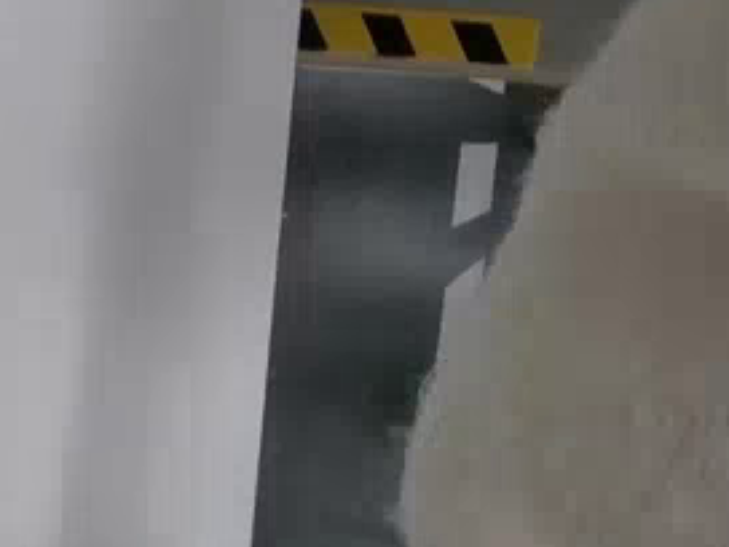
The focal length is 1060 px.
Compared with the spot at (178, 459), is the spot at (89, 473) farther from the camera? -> No.
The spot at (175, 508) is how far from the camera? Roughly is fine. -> 21 in.
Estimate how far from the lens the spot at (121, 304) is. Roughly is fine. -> 17 in.
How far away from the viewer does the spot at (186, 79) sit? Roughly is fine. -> 18 in.
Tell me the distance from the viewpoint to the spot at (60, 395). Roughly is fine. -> 15 in.
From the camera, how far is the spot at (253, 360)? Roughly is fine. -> 25 in.
